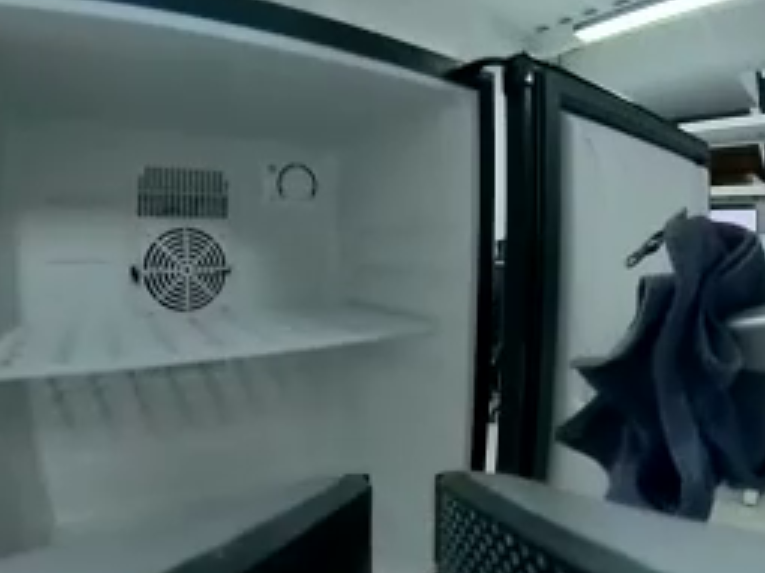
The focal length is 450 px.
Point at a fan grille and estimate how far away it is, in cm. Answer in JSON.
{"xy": [187, 268], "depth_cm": 41.4}
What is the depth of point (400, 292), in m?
0.43
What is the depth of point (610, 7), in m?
3.00
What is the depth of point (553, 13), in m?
3.19
